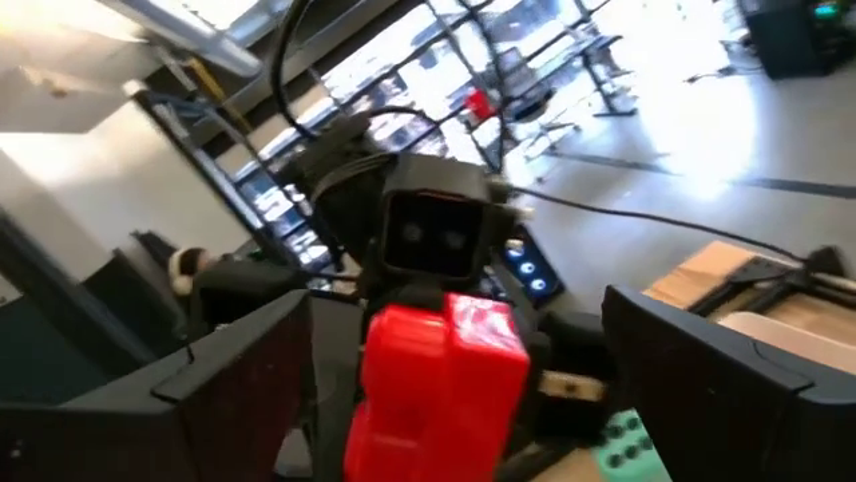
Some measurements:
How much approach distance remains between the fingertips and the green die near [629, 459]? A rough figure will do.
242 millimeters.
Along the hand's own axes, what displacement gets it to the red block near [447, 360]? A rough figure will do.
6 millimeters to the left, 7 millimeters down, 10 millimeters back.
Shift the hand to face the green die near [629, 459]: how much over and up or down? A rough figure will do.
199 millimeters to the right, 316 millimeters down.
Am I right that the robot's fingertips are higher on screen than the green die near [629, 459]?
Yes.
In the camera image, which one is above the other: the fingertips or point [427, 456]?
The fingertips.
